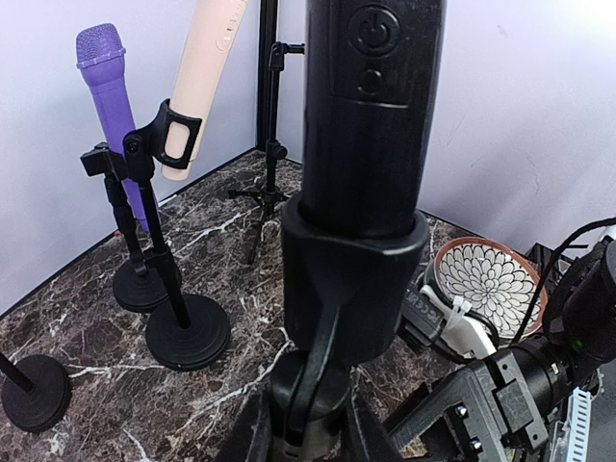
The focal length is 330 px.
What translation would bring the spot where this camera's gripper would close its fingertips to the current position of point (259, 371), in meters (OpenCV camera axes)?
(-0.052, 0.113, 0.281)

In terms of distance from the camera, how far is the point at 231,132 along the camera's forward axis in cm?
74.5

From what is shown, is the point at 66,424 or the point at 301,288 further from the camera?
the point at 66,424

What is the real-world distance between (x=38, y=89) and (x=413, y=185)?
1.680 ft

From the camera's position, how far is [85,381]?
32.6cm

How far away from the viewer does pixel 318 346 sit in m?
0.081

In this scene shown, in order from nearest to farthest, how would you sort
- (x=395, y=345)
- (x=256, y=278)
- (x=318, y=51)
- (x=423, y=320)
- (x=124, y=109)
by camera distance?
(x=318, y=51) → (x=423, y=320) → (x=124, y=109) → (x=395, y=345) → (x=256, y=278)

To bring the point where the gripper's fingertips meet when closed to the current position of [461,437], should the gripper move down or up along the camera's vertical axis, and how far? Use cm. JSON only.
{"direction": "down", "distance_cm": 5.4}

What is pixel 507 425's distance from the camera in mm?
125

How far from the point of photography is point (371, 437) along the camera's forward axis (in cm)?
6.5

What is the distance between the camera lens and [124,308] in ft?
1.372

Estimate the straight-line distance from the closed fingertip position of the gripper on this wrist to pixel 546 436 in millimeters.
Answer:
140

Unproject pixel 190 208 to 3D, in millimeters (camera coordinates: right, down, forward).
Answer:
(-211, -46, 610)

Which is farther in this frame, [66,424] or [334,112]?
[66,424]

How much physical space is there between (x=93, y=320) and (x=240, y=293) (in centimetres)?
22.2

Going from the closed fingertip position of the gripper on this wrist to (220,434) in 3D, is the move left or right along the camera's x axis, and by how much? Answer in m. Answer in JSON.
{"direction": "left", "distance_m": 0.089}

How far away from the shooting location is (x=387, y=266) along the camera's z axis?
0.078m

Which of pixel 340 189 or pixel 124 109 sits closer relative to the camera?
pixel 340 189

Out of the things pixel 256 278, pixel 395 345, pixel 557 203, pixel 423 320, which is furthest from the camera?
pixel 557 203

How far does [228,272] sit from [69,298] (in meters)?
0.261

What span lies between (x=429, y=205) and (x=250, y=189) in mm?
404

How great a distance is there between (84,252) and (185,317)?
0.959 feet

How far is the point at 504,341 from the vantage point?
38.9 cm

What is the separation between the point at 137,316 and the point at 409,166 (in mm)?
446

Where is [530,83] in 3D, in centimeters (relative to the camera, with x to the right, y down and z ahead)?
(42.5, -27.4, 46.2)

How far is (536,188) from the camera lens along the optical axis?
1.817ft

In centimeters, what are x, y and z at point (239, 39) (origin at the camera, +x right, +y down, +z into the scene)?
(-13.5, -42.6, 64.0)
